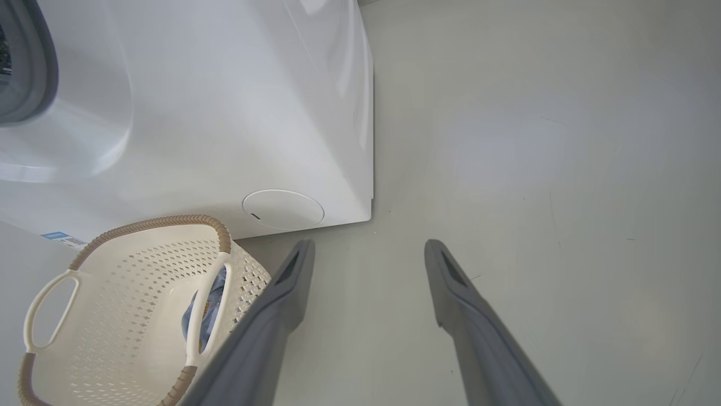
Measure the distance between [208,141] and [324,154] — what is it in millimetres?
109

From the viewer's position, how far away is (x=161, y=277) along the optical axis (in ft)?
1.457

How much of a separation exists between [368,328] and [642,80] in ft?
1.759

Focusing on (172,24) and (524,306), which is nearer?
(172,24)

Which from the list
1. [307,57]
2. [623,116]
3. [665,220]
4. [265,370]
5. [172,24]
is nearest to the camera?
[265,370]

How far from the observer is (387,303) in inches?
13.72

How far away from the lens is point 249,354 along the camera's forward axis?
59 millimetres

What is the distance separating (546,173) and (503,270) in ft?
0.496

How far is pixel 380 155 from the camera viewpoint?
476 mm

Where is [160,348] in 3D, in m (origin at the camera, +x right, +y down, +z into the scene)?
(-0.308, 0.229, 0.423)

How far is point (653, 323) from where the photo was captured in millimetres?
257

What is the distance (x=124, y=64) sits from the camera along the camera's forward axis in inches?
7.76

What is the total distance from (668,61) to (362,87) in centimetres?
47.4

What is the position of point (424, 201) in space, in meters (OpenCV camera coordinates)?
(0.095, 0.001, 0.407)

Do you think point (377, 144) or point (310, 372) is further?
point (377, 144)

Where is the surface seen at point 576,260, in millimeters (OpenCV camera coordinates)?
(243, 67, 308)

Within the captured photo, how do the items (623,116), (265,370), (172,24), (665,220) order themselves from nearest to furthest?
(265,370), (172,24), (665,220), (623,116)

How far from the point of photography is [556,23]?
51.8 cm

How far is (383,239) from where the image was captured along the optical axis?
396 millimetres

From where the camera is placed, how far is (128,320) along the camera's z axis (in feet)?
1.354

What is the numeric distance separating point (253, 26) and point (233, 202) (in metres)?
0.234

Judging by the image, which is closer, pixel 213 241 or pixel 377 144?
pixel 213 241

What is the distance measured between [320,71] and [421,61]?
391 mm
